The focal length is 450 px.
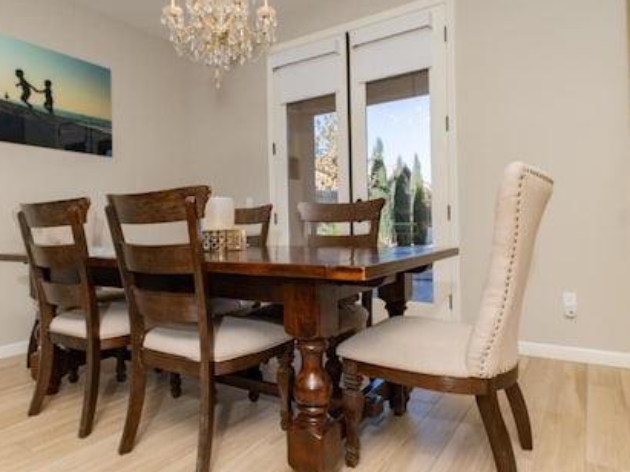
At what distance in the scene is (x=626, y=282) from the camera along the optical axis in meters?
2.67

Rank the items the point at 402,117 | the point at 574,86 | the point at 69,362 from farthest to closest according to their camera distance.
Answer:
the point at 402,117, the point at 574,86, the point at 69,362

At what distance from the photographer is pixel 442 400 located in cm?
216

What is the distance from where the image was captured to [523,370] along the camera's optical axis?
8.58 feet

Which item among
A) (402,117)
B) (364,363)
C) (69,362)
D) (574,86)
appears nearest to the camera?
(364,363)

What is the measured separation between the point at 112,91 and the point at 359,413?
134 inches

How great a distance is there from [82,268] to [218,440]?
86cm

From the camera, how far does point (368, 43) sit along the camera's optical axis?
349cm

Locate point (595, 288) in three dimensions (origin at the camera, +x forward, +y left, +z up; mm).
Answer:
(2744, -1621, -312)

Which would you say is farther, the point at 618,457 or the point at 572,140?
the point at 572,140

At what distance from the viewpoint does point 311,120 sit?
3835 millimetres

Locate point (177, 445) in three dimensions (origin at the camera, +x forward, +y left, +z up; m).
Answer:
(1.69, 0.54, -0.81)

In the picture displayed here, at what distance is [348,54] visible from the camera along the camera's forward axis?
11.8 feet

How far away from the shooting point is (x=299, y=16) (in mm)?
3822

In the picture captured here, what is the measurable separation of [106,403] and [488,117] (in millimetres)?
2825

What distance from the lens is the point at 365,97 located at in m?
3.54

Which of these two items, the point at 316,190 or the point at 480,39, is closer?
the point at 480,39

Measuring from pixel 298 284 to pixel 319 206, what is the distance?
115 centimetres

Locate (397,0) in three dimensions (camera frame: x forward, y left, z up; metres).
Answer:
(3.37, -0.59, 1.71)

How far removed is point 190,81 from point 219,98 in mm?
425

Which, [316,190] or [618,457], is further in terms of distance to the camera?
[316,190]

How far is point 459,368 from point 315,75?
3.01 metres

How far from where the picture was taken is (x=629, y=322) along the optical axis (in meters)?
2.65
